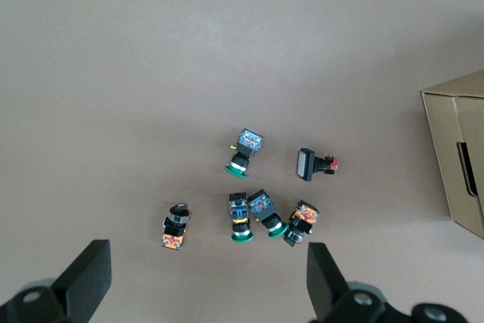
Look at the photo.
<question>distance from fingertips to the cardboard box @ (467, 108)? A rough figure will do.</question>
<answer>That's about 18in.</answer>
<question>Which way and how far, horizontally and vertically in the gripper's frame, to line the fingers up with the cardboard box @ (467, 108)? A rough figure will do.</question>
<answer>Go 13in right and 2in up.</answer>
